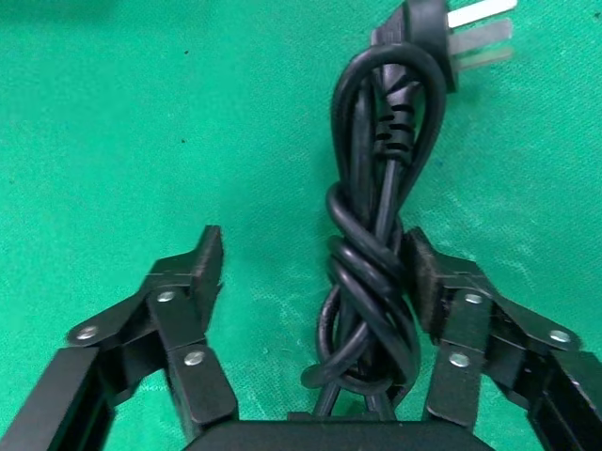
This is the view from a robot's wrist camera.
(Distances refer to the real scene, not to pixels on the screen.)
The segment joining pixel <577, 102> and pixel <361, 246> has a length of 0.11m.
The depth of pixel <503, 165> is 0.18m.
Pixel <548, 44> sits 0.17m from the camera.
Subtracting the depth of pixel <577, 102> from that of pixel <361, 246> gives -0.03m.
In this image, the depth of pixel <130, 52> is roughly 0.19m.
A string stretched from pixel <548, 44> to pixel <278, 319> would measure 0.16m.
